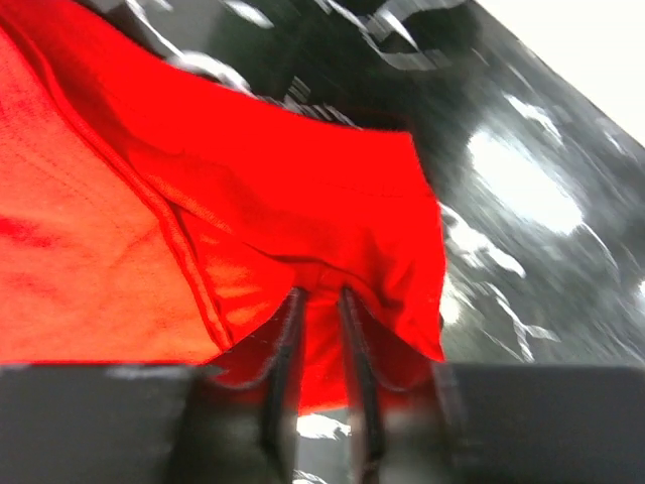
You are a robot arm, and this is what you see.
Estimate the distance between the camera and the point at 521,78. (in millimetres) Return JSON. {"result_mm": 105}
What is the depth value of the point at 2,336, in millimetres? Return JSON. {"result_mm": 184}
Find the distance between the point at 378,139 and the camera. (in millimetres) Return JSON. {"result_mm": 120}
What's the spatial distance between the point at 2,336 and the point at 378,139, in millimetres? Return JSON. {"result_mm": 195}
